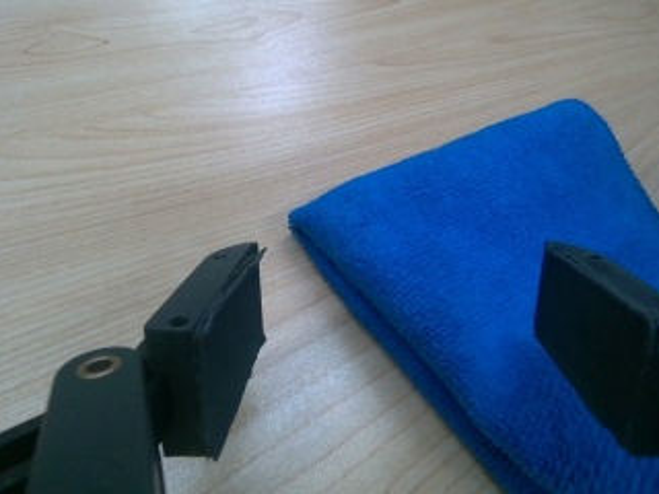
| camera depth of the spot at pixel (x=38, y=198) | 14.9cm. |
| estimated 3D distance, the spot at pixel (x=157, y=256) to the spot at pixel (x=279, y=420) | 6.5cm. |
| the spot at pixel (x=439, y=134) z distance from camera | 20.8cm. |
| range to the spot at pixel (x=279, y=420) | 12.4cm. |
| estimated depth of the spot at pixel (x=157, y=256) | 14.5cm. |
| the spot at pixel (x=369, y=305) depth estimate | 14.3cm. |
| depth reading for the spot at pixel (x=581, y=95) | 25.6cm. |
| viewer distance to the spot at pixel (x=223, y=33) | 21.9cm. |
